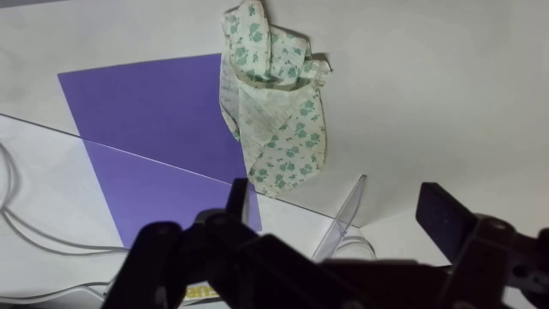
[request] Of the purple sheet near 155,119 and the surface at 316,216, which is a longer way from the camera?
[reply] The surface at 316,216.
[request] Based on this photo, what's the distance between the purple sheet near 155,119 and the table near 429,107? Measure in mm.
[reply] 450 millimeters.
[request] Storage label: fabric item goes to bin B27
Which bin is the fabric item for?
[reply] Bin B27
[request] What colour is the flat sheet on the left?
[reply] Purple
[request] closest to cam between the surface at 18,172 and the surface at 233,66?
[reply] The surface at 233,66.
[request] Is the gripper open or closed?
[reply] The gripper is open, with its fingers spread apart.
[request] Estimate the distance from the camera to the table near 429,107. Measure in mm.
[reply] 525 millimeters.
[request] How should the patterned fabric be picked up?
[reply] Pinch a raised fold gently and lift it slowly so it doesn't snag.
